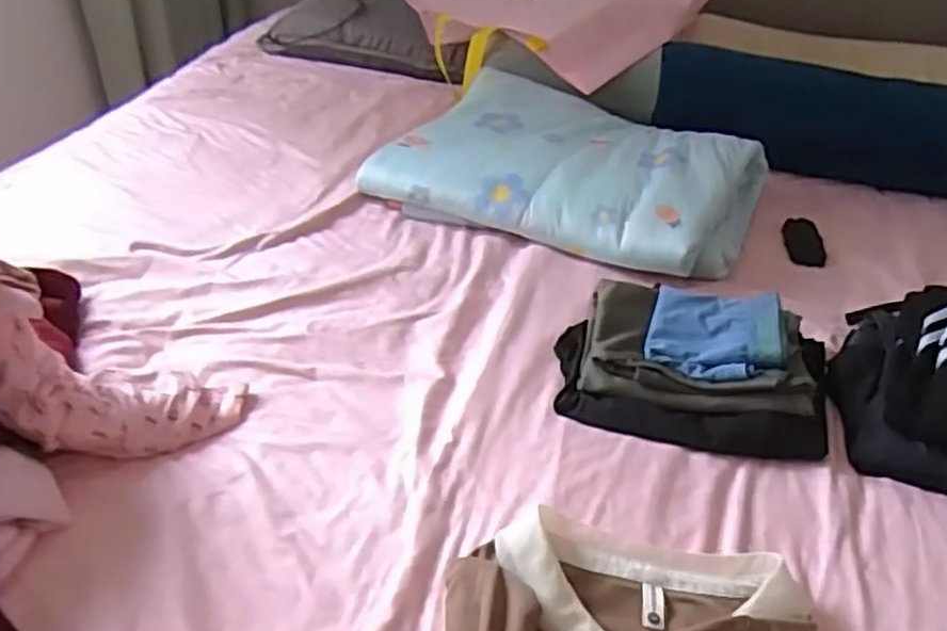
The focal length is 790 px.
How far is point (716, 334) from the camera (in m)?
0.838
